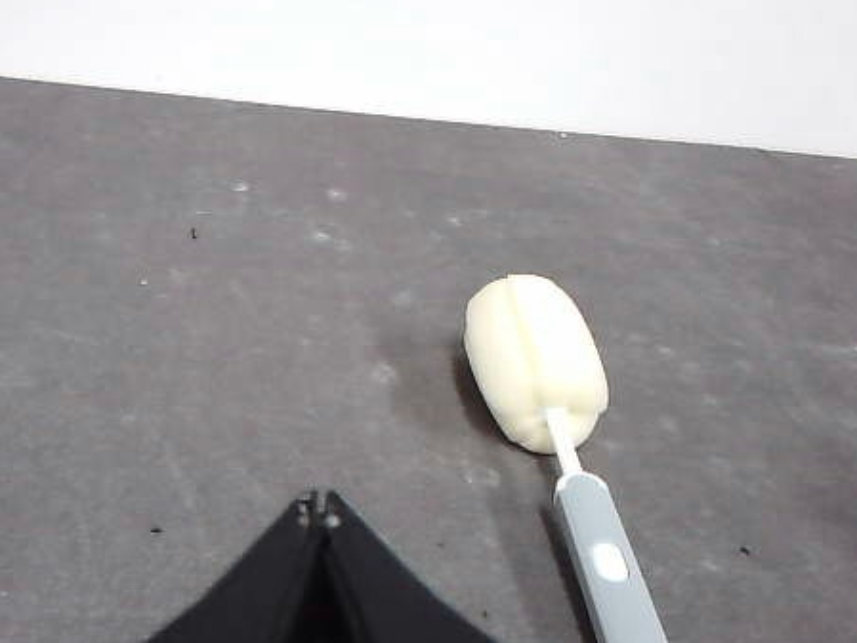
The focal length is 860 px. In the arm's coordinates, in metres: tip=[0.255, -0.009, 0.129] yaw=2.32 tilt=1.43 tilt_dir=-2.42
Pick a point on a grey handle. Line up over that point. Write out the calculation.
Grey handle: pixel (628, 626)
Spot straight below the gripper: below the image
Offset right in the image ≈ 0.106 m
Offset up in the image ≈ 0.084 m
Image right, in the arm's axes = (cos(yaw), sin(yaw)) = (cos(2.32), sin(2.32)) = (-0.681, 0.732)
Image up, in the arm's axes = (-sin(yaw), cos(yaw)) = (-0.732, -0.681)
Move = offset right * image right + offset up * image up = 0.106 * (-0.681, 0.732) + 0.084 * (-0.732, -0.681) = (-0.134, 0.020) m
New position = tip + move = (0.255, -0.009) + (-0.134, 0.020) = (0.121, 0.011) m
Distance to move = sqrt((-0.134)^2 + 0.020^2) = 0.135 m
Lined up already (within 0.02 m)? 0.135 >= 0.02, so no
